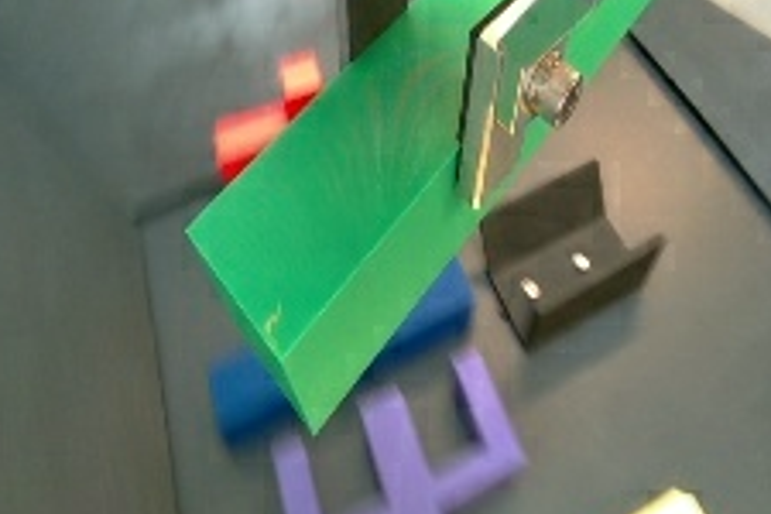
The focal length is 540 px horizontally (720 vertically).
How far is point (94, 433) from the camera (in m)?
0.353
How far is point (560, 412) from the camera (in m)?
0.405
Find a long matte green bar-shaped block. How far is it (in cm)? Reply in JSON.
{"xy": [320, 251], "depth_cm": 13.8}
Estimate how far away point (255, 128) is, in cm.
45.6
